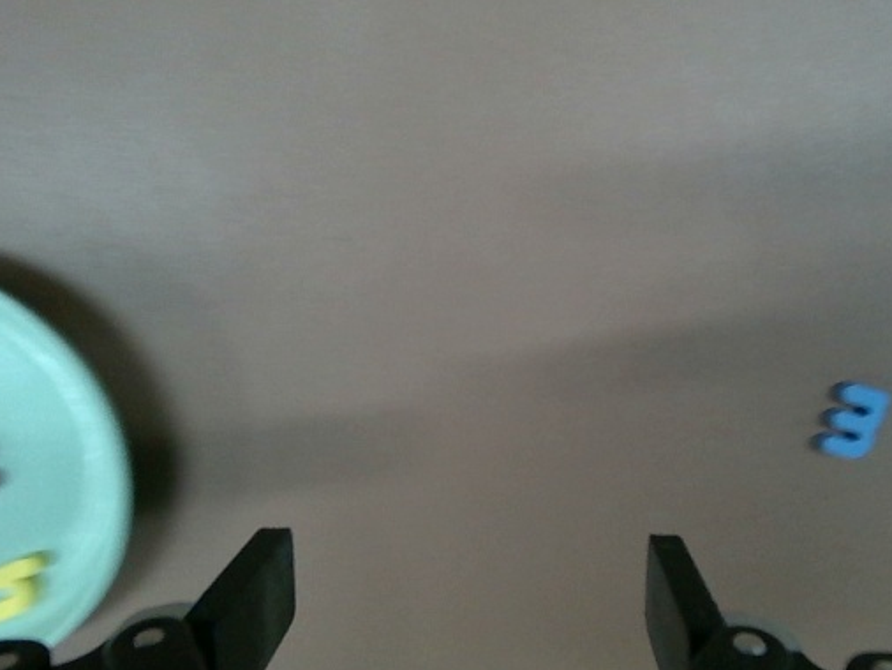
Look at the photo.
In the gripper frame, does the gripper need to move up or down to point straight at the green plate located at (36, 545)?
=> Go down.
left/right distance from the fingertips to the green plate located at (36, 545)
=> It comes to 214 mm to the left.
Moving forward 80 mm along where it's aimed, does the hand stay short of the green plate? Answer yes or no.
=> yes
